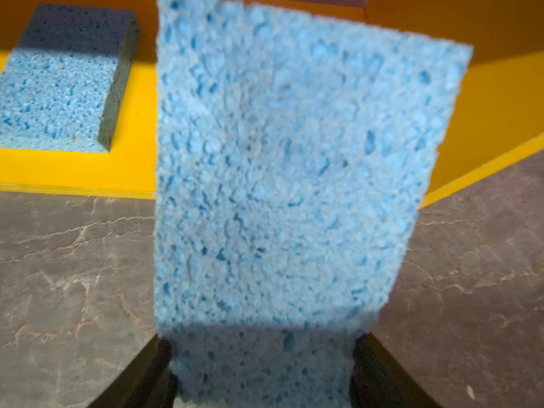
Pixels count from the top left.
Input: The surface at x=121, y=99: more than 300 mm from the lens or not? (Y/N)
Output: N.
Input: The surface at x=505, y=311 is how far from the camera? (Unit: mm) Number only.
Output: 163
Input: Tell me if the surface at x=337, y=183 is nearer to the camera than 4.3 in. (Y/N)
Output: Y.
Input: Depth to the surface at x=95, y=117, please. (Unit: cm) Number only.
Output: 14
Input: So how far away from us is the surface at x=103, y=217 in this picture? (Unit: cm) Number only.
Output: 15
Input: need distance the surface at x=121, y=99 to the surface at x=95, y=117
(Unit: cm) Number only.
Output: 3
